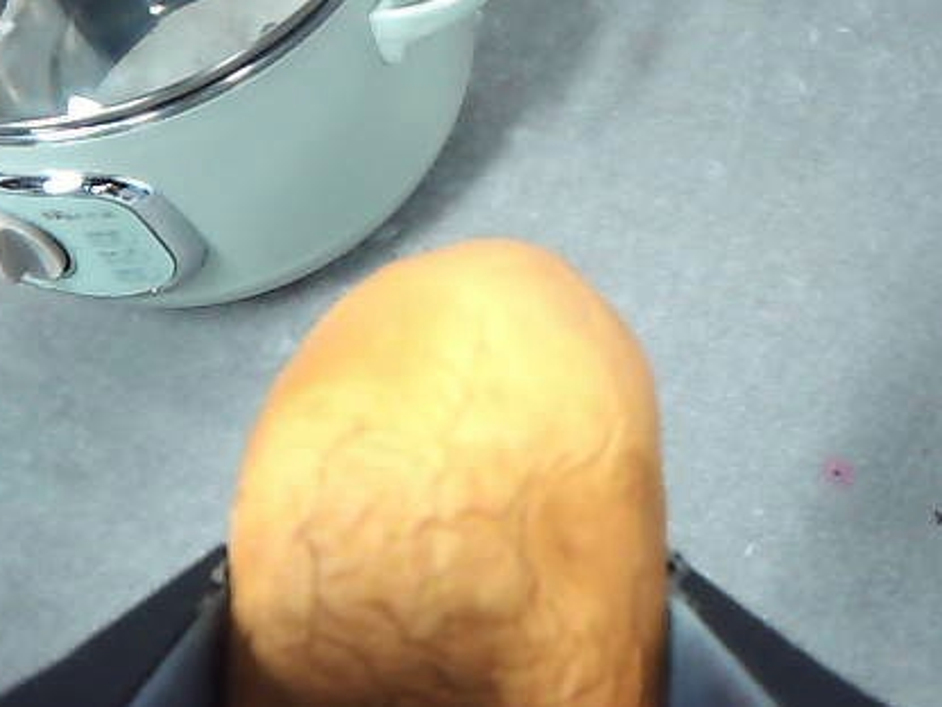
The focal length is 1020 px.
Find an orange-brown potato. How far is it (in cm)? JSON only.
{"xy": [449, 551], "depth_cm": 9.5}
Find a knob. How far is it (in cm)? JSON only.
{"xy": [16, 250], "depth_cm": 37.2}
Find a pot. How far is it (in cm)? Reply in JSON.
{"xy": [157, 64], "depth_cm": 48.2}
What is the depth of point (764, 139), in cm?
44.2
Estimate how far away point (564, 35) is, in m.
0.479
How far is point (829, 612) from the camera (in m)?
0.361
